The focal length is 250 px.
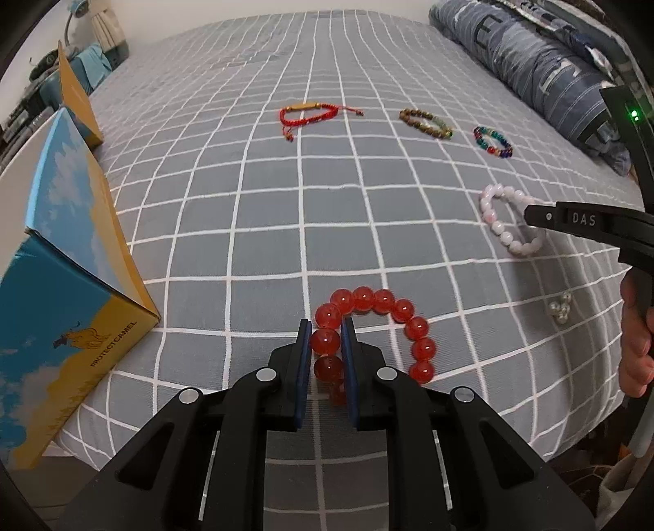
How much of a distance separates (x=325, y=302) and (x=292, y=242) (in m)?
0.047

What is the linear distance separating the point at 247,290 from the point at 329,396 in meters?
0.079

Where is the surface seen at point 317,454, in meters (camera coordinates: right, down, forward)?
(-0.004, 0.095, 0.102)

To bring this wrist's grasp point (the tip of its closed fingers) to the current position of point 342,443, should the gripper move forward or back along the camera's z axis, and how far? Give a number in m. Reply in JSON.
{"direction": "back", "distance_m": 0.025}

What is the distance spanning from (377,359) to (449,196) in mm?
165

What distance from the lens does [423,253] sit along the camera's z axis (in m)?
0.165

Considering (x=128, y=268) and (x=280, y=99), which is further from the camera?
(x=280, y=99)

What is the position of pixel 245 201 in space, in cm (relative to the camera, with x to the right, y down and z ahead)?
(-6.1, -5.1, 18.1)

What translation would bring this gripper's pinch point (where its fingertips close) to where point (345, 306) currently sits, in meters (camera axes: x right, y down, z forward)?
(0.011, -0.014, 0.009)

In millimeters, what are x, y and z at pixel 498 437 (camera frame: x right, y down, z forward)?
(47, 46, 44)

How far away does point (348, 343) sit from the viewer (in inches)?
3.88

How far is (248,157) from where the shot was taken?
20.4 centimetres

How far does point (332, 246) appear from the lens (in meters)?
0.165

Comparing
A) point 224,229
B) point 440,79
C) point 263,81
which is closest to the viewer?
point 224,229

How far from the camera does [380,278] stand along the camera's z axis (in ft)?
0.510

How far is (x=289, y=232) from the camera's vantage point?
16.9 centimetres

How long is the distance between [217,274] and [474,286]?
175mm

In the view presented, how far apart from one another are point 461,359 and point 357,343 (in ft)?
0.260

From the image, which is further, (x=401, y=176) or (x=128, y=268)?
(x=401, y=176)

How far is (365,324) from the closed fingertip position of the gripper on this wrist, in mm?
25

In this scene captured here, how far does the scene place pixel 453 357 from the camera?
0.129 m

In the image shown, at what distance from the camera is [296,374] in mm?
79

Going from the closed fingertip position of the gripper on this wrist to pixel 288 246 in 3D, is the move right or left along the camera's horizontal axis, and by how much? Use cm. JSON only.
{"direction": "left", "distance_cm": 2.4}

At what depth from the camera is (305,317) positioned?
0.464 ft

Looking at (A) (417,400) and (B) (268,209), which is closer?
(A) (417,400)

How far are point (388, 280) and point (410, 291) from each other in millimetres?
16

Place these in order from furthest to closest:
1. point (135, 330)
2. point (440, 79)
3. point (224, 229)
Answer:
1. point (440, 79)
2. point (224, 229)
3. point (135, 330)
